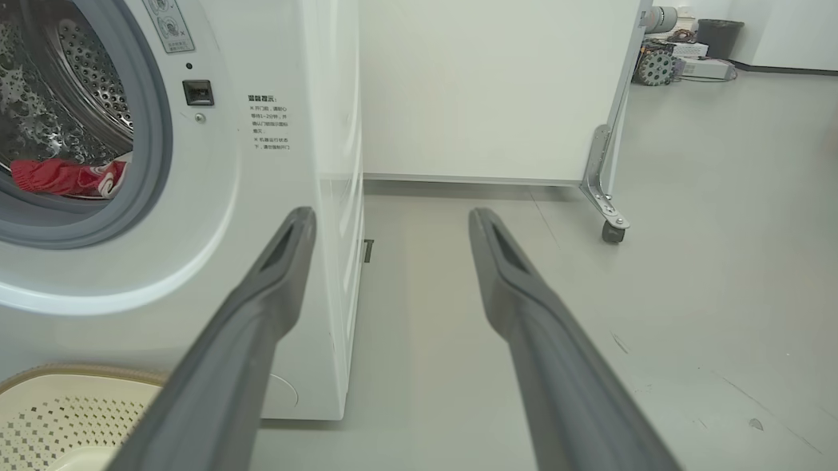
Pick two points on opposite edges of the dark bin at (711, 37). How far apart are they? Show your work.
Real size ≈ 29.5 cm
Opposite edges: (696, 36), (736, 41)
Apparent size = √((736 − 696)² + (41 − 36)²) = 40 px
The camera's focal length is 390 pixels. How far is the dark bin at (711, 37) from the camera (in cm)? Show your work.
Distance from the camera = focal length × real size / apparent size = 390 × 29.5 / 40 = 287.6 cm
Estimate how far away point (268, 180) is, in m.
0.324
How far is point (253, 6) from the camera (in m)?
0.262
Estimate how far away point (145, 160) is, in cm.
33.4
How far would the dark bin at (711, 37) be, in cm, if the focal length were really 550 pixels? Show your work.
Distance from the camera = focal length × real size / apparent size = 550 × 29.5 / 40 = 405.6 cm
